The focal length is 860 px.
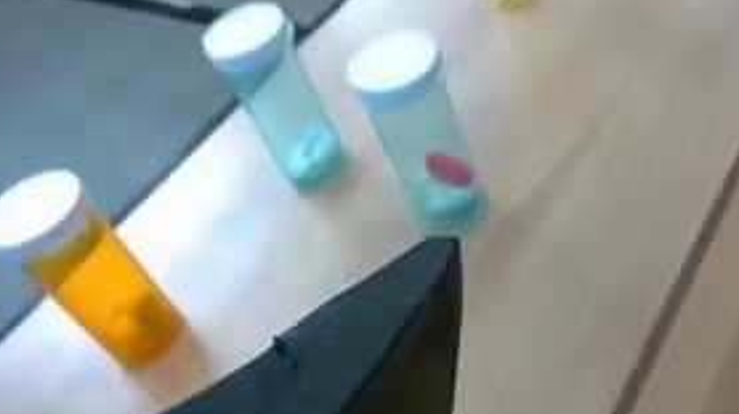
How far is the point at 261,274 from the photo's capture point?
29.3cm

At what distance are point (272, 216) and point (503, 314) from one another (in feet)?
0.322

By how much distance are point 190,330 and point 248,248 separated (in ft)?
0.108

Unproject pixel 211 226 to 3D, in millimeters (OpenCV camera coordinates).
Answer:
(-53, 6, 318)

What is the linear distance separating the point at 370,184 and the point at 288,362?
231 mm

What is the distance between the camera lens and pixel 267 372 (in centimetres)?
7.4

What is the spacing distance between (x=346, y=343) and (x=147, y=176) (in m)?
1.979

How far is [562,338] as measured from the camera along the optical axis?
0.236m

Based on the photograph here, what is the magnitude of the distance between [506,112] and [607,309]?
9.5 centimetres

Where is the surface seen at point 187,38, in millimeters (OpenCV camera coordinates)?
(-460, -443, 2358)

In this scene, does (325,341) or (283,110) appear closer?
(325,341)

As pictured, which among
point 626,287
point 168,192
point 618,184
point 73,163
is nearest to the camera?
point 626,287

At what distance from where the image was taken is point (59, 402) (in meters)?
0.287

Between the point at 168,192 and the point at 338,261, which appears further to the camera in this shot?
the point at 168,192

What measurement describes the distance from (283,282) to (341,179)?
0.146 ft

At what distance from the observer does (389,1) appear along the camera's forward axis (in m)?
0.381

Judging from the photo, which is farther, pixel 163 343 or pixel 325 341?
pixel 163 343

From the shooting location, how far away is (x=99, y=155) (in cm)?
212.1

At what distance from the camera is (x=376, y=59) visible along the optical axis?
0.803 ft

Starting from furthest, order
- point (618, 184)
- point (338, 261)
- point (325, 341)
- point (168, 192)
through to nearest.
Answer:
point (168, 192)
point (338, 261)
point (618, 184)
point (325, 341)

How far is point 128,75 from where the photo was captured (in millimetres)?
2322

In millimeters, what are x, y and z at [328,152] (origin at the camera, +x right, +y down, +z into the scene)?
(-13, -19, 308)

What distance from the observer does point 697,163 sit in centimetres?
25.7
